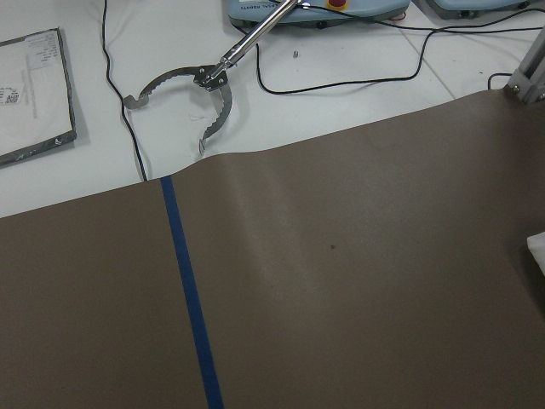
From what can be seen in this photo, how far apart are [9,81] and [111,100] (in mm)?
166

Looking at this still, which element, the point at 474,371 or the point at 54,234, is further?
the point at 54,234

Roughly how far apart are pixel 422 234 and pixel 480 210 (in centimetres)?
6.0

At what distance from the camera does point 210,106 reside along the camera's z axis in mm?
564

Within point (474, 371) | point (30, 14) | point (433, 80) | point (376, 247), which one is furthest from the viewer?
point (30, 14)

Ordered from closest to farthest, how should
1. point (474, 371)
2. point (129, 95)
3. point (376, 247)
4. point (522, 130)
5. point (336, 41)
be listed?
point (474, 371) < point (376, 247) < point (522, 130) < point (129, 95) < point (336, 41)

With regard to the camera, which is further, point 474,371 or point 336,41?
point 336,41

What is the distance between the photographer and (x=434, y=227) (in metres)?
0.338

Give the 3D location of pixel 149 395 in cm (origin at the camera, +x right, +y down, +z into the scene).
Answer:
(-8.5, 13.0, 27.3)

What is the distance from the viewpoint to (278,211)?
1.142 ft

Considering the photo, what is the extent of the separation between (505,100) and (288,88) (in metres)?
0.286

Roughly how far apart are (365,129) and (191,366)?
10.62 inches

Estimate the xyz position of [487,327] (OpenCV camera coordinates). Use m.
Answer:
(0.159, 0.090, 0.294)

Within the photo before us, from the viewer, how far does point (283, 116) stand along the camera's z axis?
554 mm

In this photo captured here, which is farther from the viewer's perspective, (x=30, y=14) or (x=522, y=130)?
(x=30, y=14)

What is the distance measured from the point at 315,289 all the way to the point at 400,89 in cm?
38.9

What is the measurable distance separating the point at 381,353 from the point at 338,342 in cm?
3.2

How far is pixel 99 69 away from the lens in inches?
23.94

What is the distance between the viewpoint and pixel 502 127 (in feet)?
1.298

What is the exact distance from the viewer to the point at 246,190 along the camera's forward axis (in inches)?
14.14

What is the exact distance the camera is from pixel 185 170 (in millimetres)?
369

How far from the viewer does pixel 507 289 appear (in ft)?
1.013

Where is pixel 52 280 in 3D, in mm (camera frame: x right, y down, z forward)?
(-177, 59, 317)
